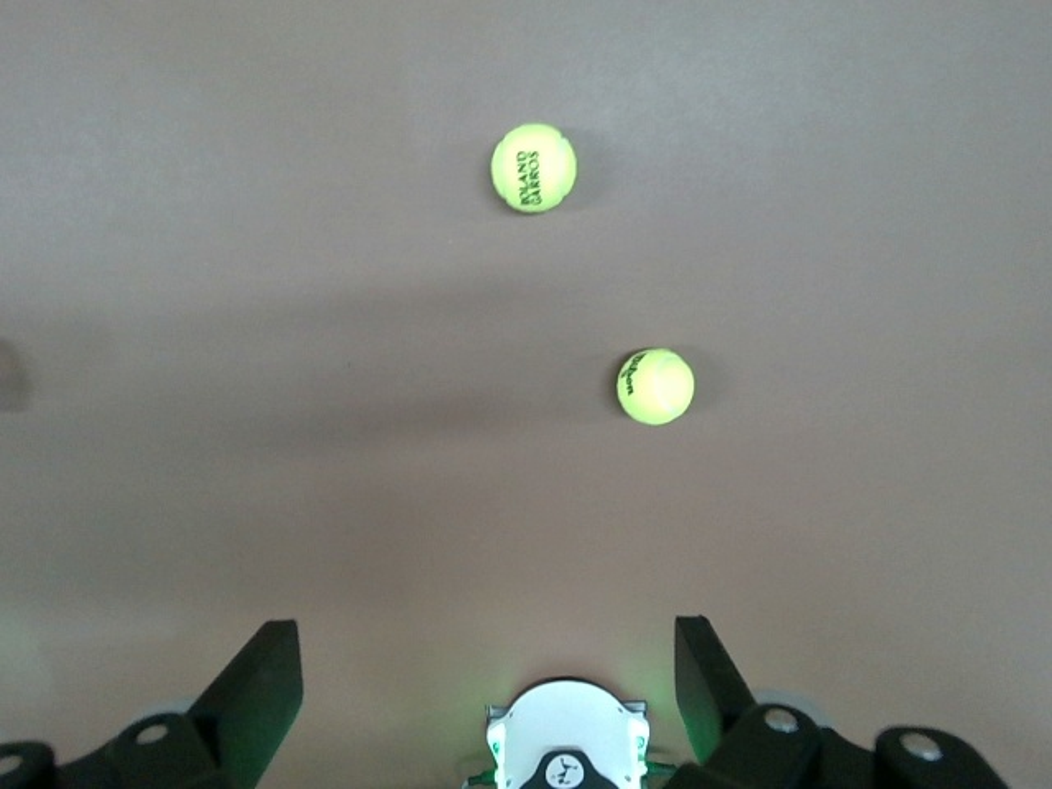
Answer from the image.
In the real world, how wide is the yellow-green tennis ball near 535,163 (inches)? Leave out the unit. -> 3
